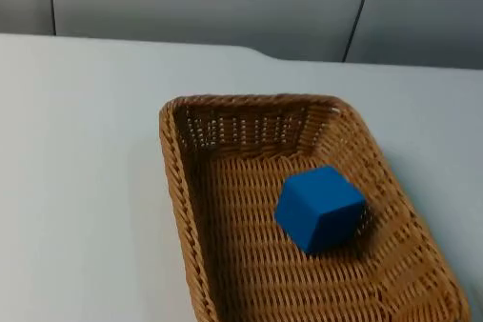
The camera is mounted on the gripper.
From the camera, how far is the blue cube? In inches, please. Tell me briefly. About 19.3 inches.
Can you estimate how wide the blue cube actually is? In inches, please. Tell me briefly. 2.7 inches
